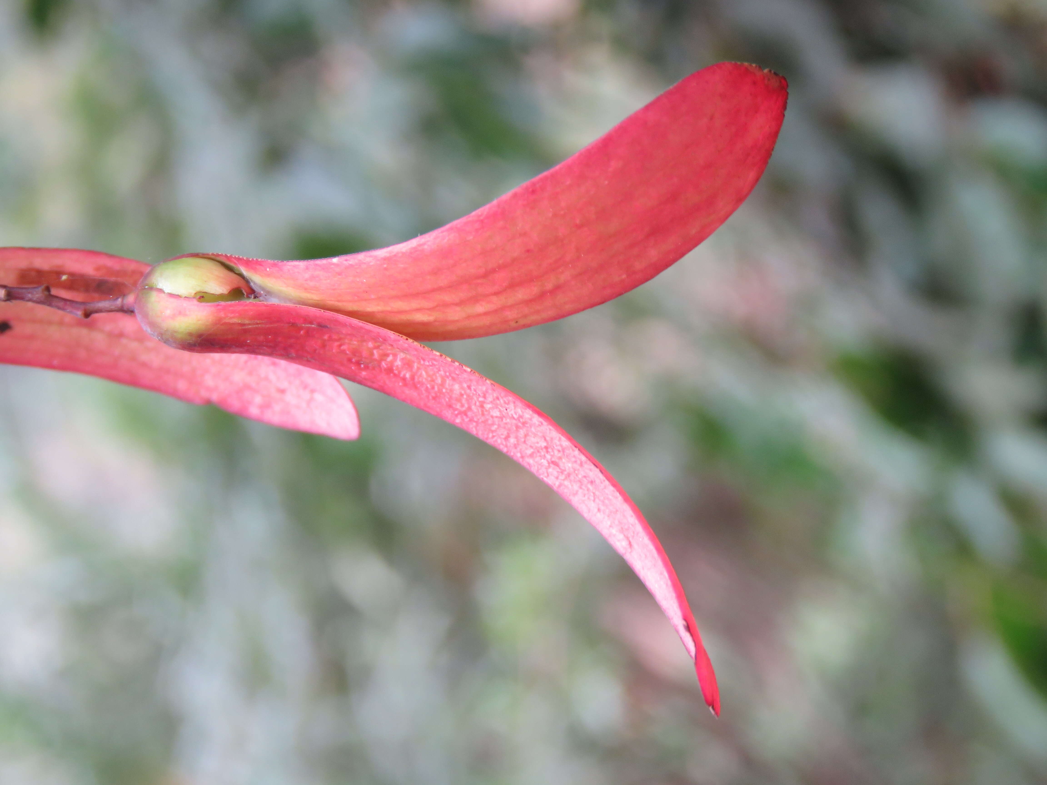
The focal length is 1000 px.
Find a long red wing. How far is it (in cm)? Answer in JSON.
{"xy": [453, 406], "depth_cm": 7.1}
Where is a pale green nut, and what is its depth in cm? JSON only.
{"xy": [181, 306], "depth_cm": 7.5}
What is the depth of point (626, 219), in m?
0.067
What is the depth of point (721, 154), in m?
0.066
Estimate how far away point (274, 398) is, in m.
0.085
